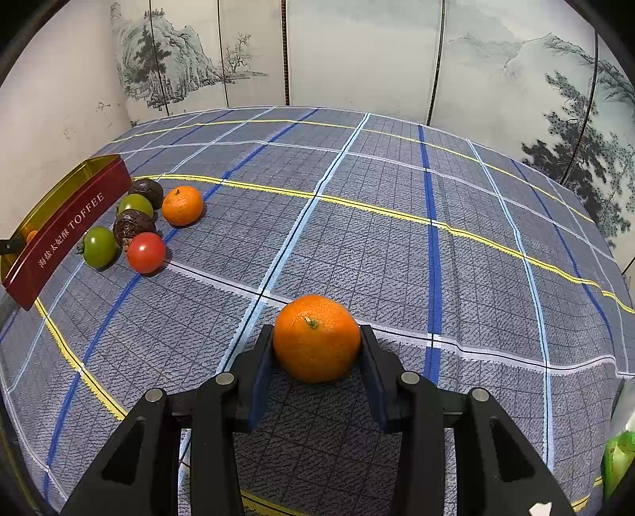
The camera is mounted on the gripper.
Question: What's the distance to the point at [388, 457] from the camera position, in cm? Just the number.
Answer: 8.5

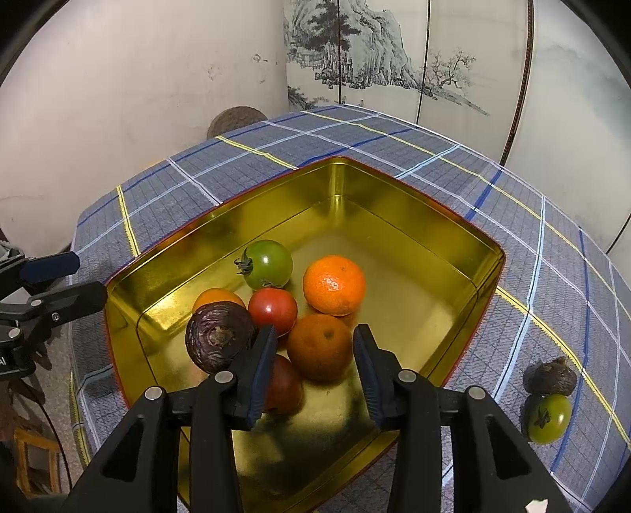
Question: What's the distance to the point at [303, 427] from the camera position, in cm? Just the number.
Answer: 11.7

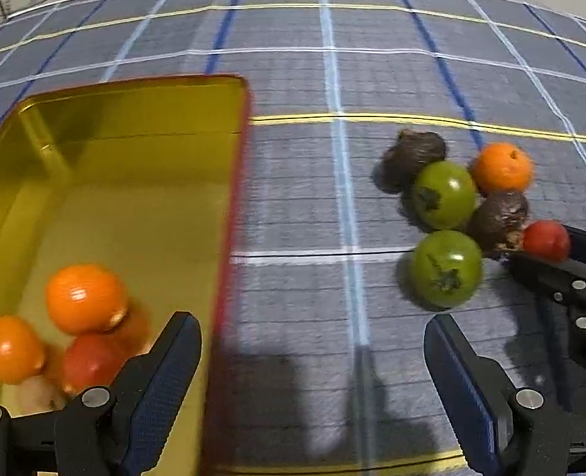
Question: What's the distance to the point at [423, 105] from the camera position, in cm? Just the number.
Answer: 27.8

